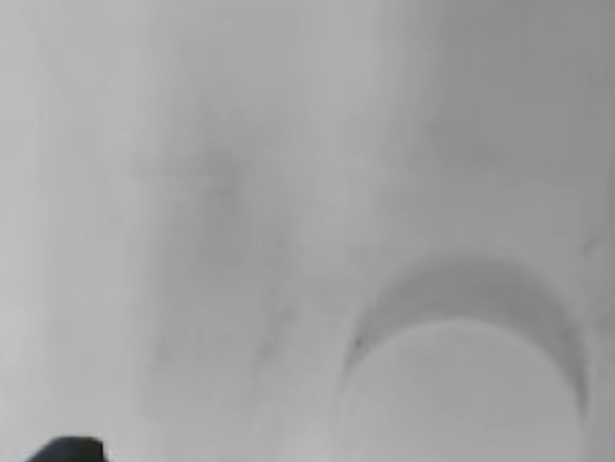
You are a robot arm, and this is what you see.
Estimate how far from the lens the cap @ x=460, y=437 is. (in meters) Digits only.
0.159

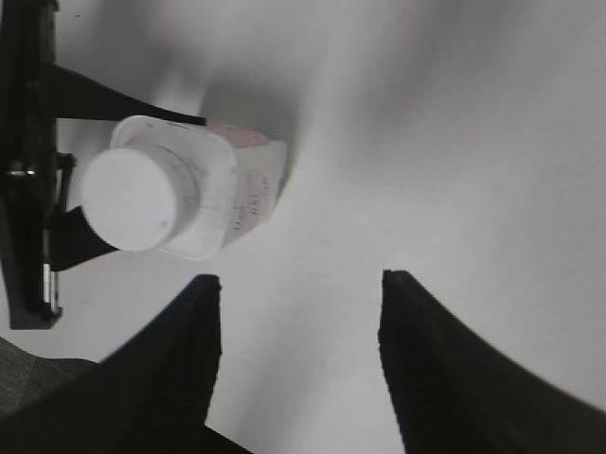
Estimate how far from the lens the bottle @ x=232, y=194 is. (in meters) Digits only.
0.196

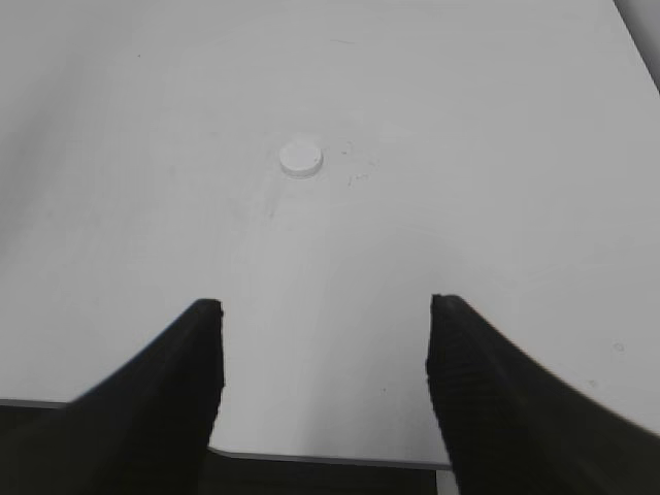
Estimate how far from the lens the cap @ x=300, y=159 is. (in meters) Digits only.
0.455

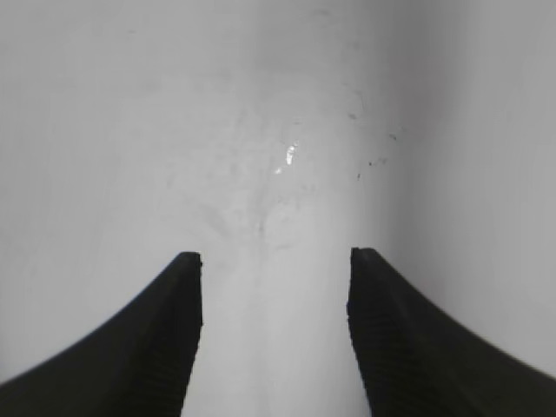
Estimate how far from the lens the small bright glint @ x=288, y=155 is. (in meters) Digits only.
0.272

